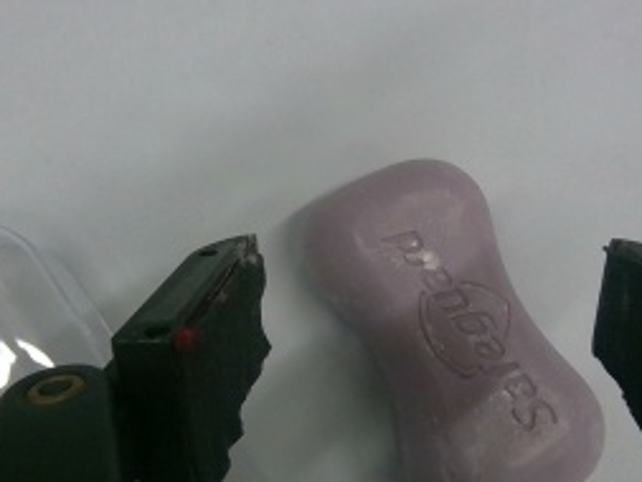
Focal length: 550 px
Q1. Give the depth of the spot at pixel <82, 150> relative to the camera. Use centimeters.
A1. 17.2 centimeters

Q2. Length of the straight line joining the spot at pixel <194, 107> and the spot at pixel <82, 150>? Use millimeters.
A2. 35 millimeters

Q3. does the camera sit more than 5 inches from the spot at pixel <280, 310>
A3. yes

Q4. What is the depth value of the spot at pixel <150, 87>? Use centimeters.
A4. 17.8 centimeters

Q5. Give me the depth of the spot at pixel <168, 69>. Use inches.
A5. 7.1 inches

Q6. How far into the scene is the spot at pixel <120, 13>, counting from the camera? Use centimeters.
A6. 18.6 centimeters

